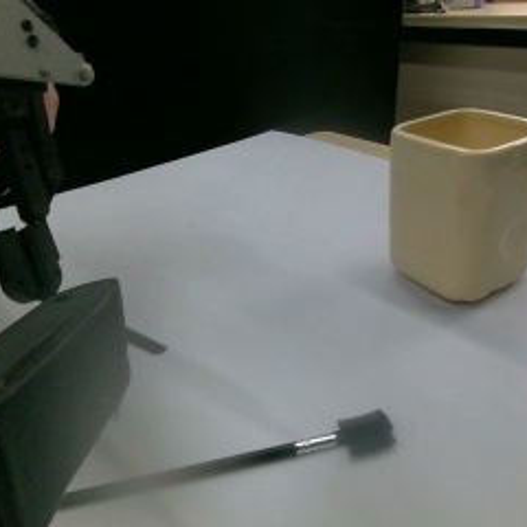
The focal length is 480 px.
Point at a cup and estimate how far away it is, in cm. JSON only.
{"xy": [471, 154], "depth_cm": 26.6}
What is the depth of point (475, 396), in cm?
25.6
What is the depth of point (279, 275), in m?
0.375
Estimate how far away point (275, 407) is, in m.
0.259
